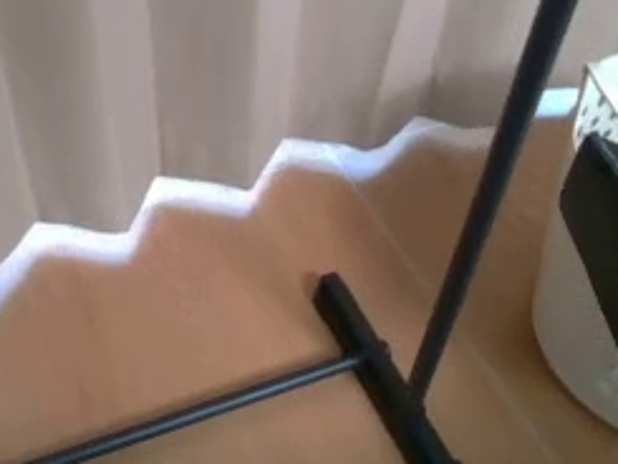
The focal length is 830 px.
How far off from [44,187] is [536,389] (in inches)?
25.31

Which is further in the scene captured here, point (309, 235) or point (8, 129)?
point (309, 235)

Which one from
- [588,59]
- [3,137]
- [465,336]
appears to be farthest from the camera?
[588,59]

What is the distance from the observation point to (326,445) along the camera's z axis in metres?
0.939

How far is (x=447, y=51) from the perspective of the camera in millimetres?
1176

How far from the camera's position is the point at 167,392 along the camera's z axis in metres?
0.960

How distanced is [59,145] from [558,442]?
66.6cm

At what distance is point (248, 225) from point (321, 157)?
15.8cm

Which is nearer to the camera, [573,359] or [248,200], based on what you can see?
[573,359]

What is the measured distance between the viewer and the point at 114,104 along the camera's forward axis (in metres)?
0.919

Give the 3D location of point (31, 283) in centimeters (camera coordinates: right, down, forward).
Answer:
(-36.3, 6.7, 104.1)

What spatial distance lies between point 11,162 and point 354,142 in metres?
0.488

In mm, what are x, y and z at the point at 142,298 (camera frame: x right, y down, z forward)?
(-217, 85, 1046)

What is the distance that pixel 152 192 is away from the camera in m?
1.119

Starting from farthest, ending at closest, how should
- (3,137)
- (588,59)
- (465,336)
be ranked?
1. (588,59)
2. (465,336)
3. (3,137)

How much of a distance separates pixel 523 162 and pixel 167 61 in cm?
60.3

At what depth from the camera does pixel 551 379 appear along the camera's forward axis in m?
1.034

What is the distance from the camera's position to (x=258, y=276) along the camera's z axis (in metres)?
1.093

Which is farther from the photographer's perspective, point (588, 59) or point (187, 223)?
point (588, 59)

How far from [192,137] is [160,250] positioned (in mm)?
163

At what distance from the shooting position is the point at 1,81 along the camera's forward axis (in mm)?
864

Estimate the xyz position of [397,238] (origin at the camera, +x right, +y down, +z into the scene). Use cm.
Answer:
(11.6, 0.7, 116.3)

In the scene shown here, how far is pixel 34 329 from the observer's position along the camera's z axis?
3.259ft
